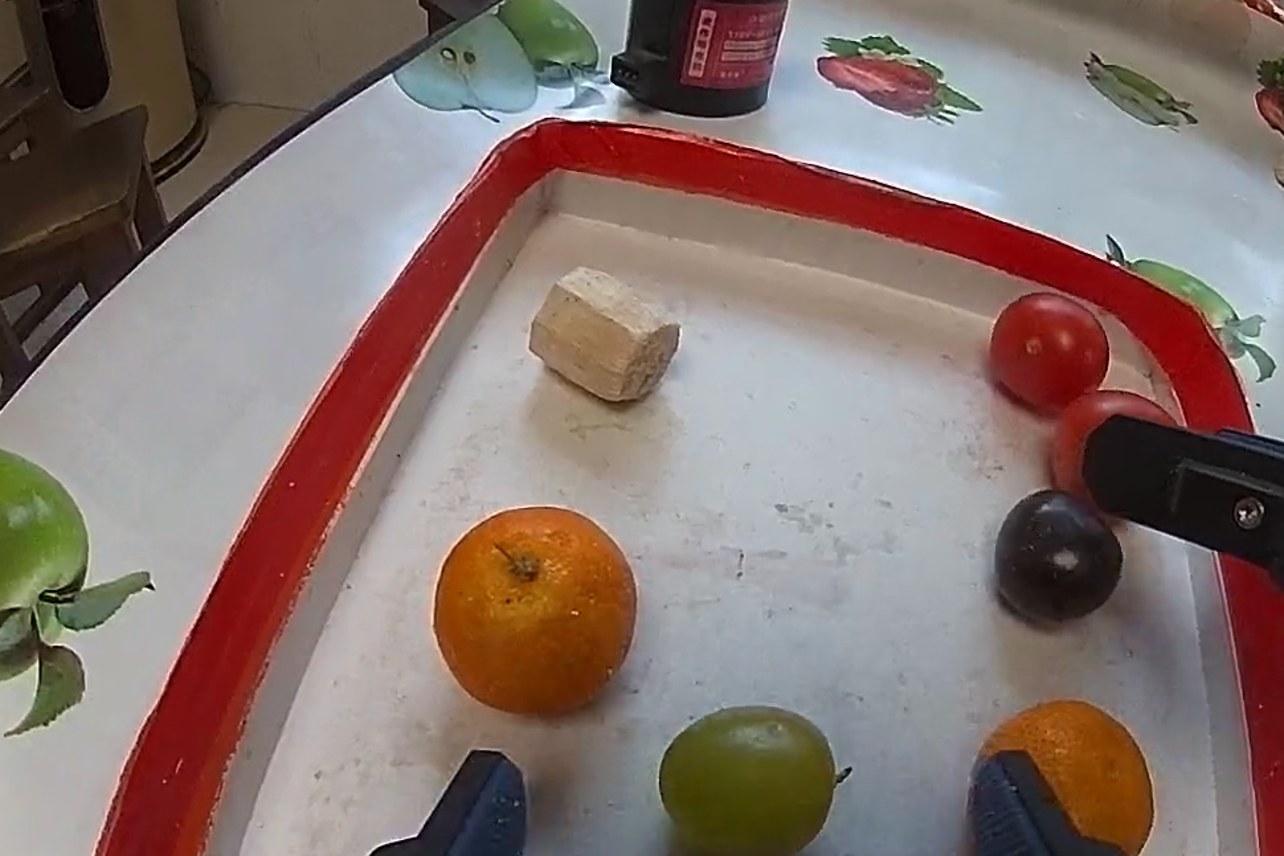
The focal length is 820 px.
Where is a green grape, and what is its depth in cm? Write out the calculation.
Pixel: (745, 783)
Edge pixels: (657, 783), (839, 783)
Apparent size = 839 - 657 = 182 px
Physical size ≈ 2.9 cm
Distance from the camera = focal length · physical size / apparent size = 820 · 2.9 / 182 = 13.1 cm
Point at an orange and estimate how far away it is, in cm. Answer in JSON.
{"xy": [534, 607], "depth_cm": 12.2}
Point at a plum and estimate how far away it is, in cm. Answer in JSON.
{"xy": [1056, 558], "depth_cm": 15.5}
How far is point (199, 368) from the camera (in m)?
0.158
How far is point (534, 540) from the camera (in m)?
0.126
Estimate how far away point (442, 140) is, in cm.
21.9
